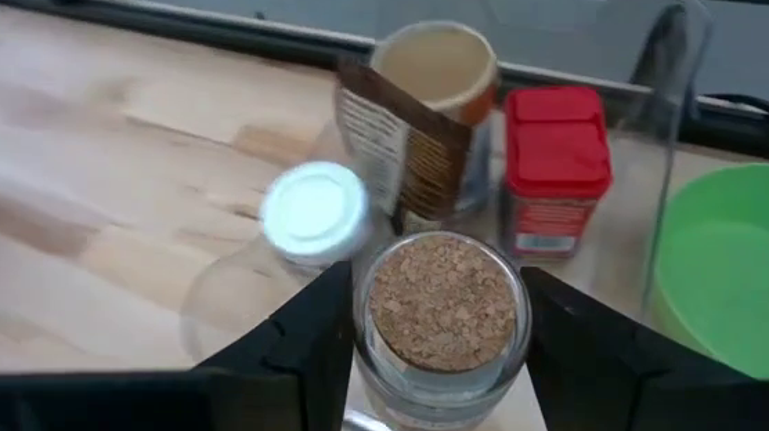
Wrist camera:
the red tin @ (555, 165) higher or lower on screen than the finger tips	higher
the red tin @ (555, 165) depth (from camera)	21 cm
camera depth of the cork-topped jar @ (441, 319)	9 cm
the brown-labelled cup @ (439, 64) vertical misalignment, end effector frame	up 5 cm
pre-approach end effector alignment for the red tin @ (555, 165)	right 6 cm / up 0 cm
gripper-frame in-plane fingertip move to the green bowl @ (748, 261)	right 19 cm / down 6 cm
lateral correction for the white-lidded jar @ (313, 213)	left
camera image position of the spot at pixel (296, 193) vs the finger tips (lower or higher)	higher
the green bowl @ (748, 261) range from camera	26 cm
